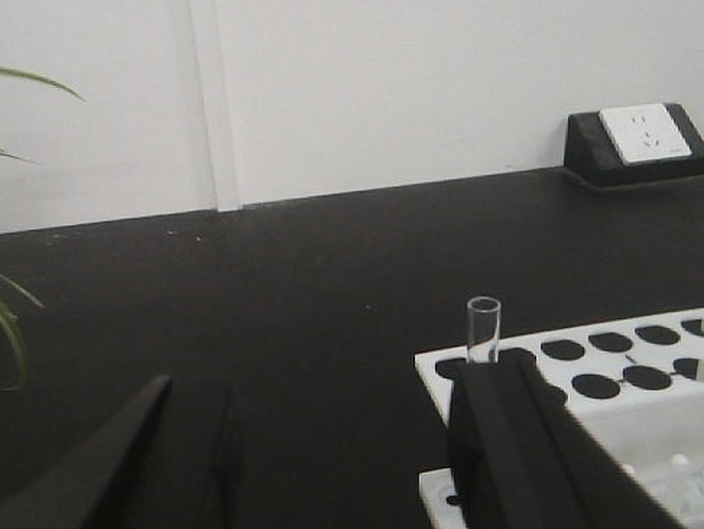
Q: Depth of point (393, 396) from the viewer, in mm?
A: Approximately 519 millimeters.
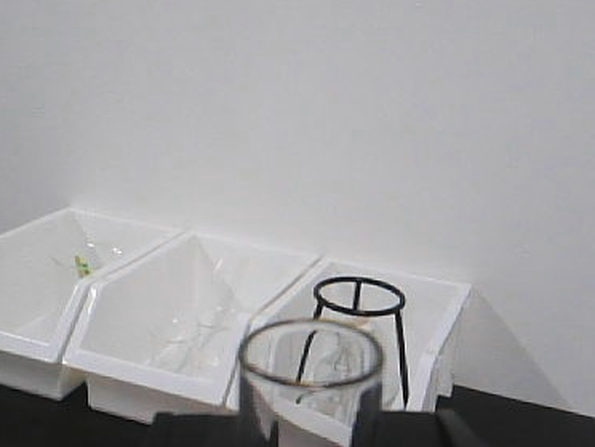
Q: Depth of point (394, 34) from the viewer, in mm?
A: Approximately 754 millimeters.
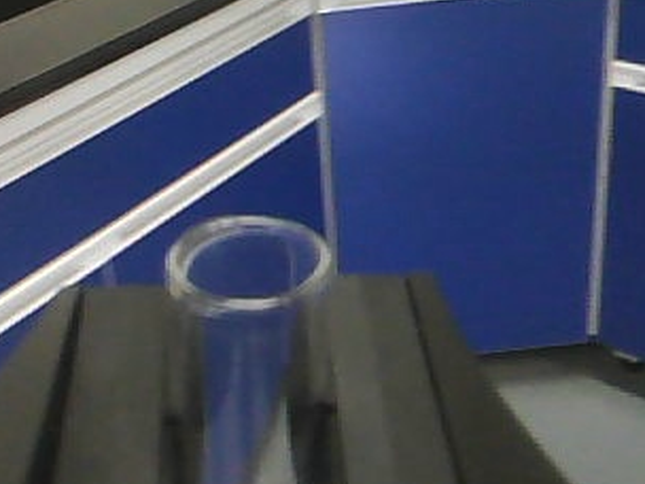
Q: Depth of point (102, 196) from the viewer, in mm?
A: Approximately 1082 millimeters.
